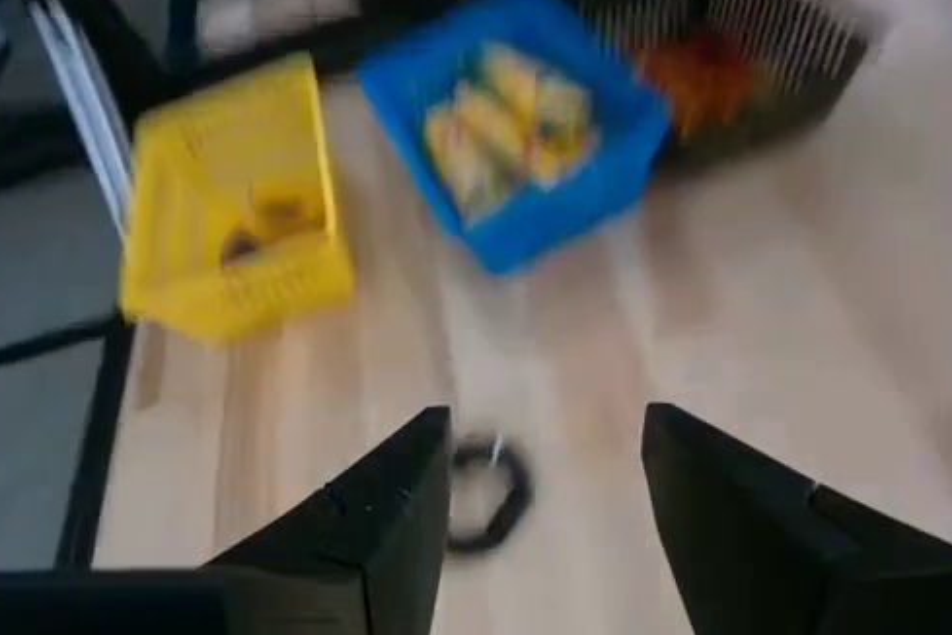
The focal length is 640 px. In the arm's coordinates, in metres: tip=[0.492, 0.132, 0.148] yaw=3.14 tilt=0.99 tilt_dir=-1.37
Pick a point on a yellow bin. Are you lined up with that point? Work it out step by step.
Yellow bin: at (199, 291)
Where the gripper would land if lowered straight down: (655, 613)
Gap right in the image: about -0.188 m
Gap up in the image: about 0.141 m
Image right, in the arm's axes = (cos(yaw), sin(yaw)) = (cos(3.14), sin(3.14)) = (-1.000, 0.002)
Image up, in the arm's axes = (-sin(yaw), cos(yaw)) = (-0.002, -1.000)
Move = gap right * image right + gap up * image up = -0.188 * (-1.000, 0.002) + 0.141 * (-0.002, -1.000) = (0.188, -0.141) m
Goal = tip + move = (0.492, 0.132) + (0.188, -0.141) = (0.680, -0.009) m
Length of the move = sqrt(0.188^2 + (-0.141)^2) = 0.235 m
Lined up (within 0.02 m)? 0.235 >= 0.02, so no
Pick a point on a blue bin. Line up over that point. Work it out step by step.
Blue bin: at (518, 18)
Where the gripper would land if lowered straight down: (655, 613)
Gap right in the image: about -0.029 m
Gap up in the image: about 0.306 m
Image right, in the arm's axes = (cos(yaw), sin(yaw)) = (cos(3.14), sin(3.14)) = (-1.000, 0.002)
Image up, in the arm's axes = (-sin(yaw), cos(yaw)) = (-0.002, -1.000)
Move = gap right * image right + gap up * image up = -0.029 * (-1.000, 0.002) + 0.306 * (-0.002, -1.000) = (0.028, -0.306) m
Goal = tip + move = (0.492, 0.132) + (0.028, -0.306) = (0.520, -0.174) m
Length of the move = sqrt(0.028^2 + (-0.306)^2) = 0.307 m
Lined up before moving (within 0.02 m)? 0.307 >= 0.02, so no
